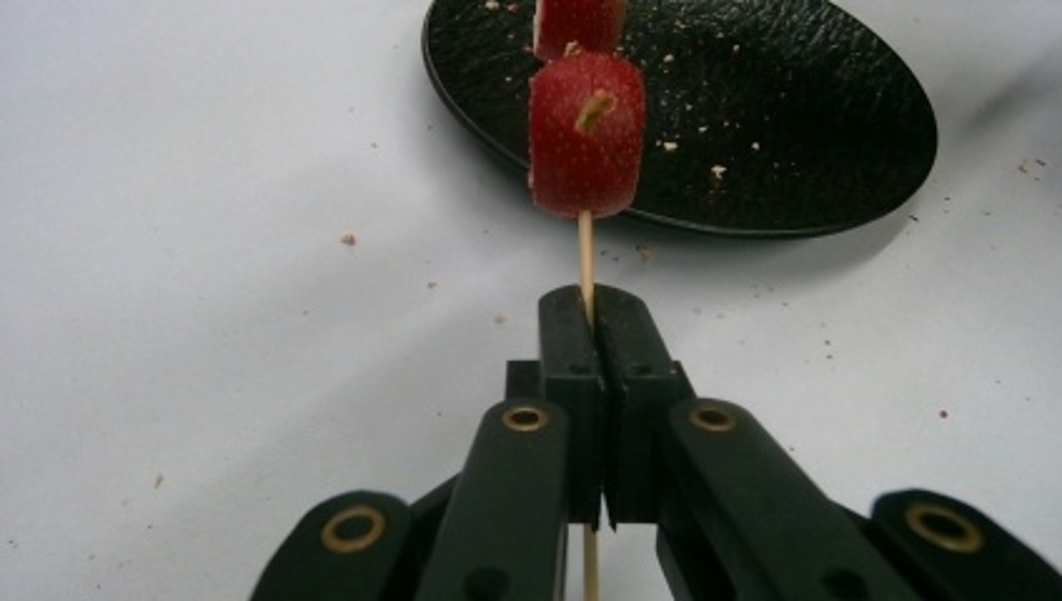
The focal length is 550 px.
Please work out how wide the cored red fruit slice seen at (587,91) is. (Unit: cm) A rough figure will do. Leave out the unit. 2
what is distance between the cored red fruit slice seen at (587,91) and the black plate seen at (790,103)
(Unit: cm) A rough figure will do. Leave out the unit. 19
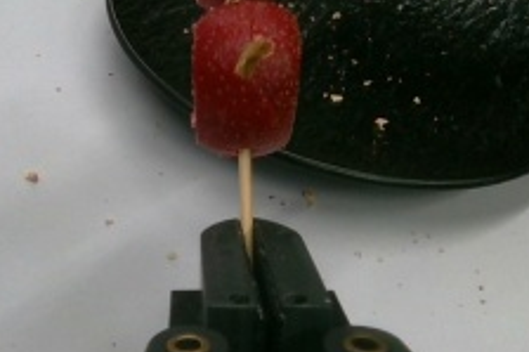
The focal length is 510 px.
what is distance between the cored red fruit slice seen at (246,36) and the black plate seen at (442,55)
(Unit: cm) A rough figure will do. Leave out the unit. 18
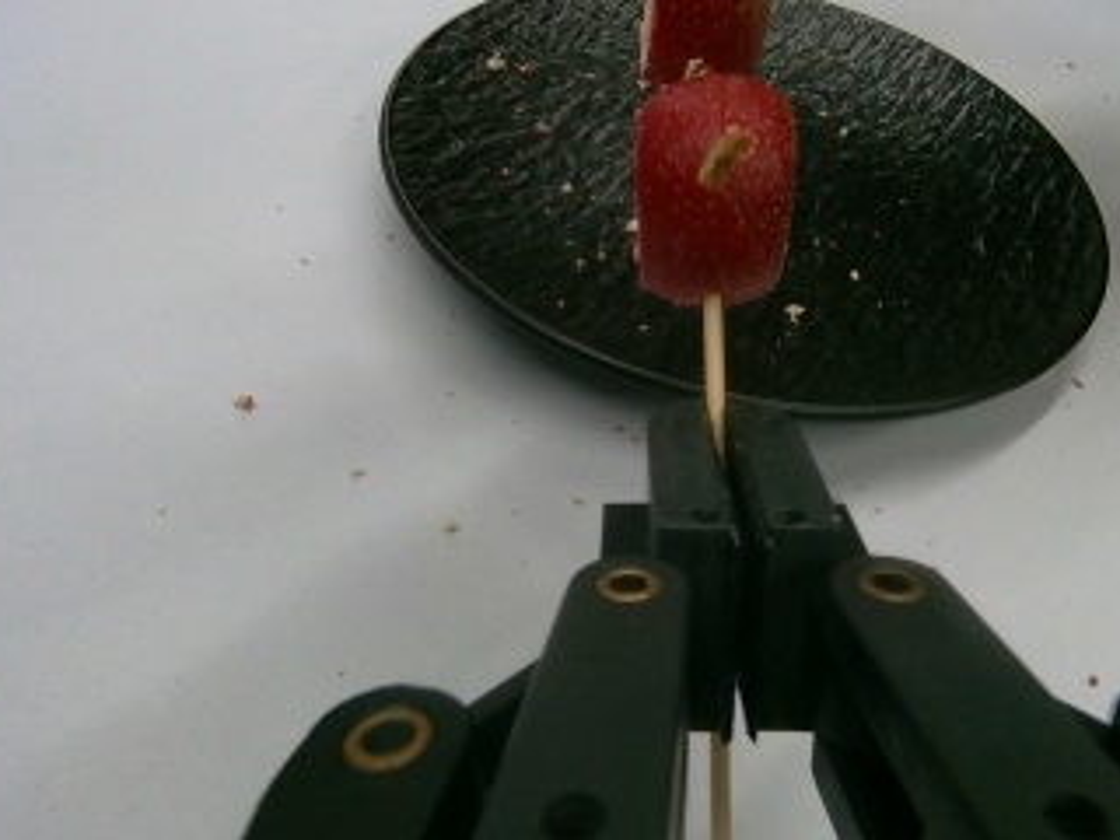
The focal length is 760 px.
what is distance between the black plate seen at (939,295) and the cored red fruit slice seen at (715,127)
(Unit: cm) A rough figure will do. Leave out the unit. 13
